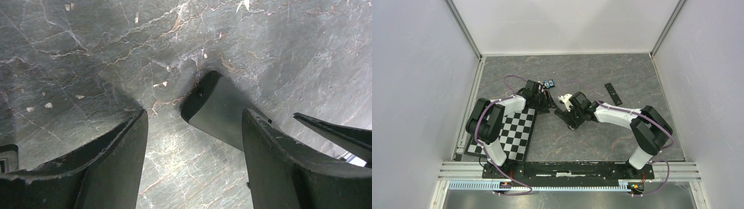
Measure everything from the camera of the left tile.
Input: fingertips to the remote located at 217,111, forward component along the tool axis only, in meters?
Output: 0.014 meters
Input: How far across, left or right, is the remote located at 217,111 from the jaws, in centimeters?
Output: right: 1.6 centimeters
